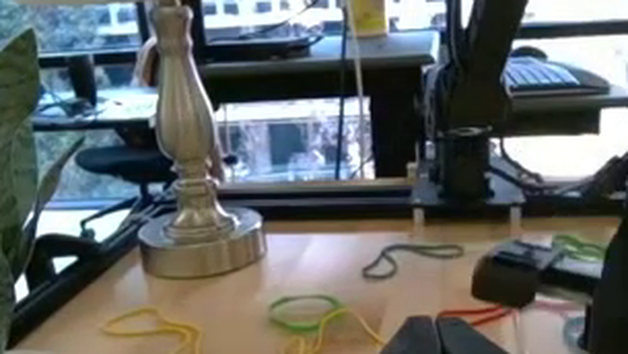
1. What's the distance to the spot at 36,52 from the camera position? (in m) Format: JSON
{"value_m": 0.254}
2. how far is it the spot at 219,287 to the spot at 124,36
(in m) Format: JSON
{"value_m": 2.331}
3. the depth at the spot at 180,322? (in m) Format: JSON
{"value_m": 0.547}
